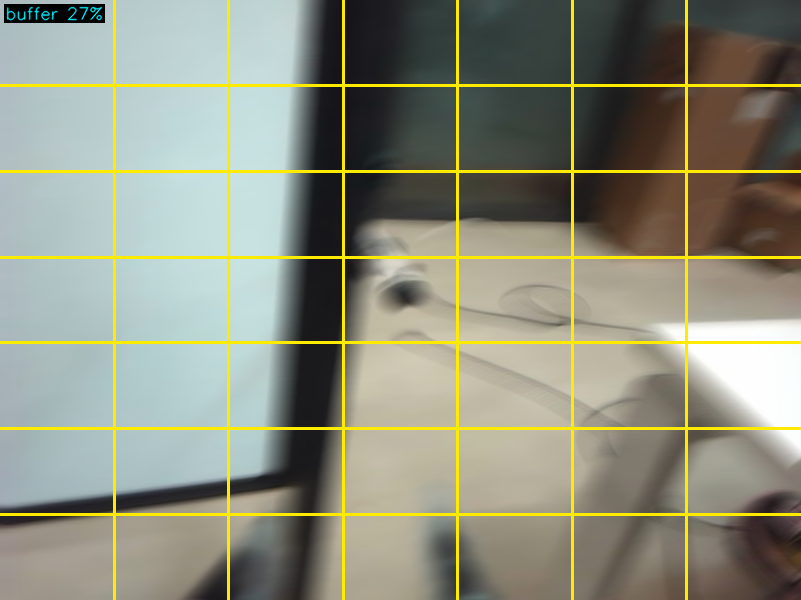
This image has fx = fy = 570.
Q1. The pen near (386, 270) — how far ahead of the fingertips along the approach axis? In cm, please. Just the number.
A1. 19.5

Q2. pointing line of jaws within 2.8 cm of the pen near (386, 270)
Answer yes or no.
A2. no

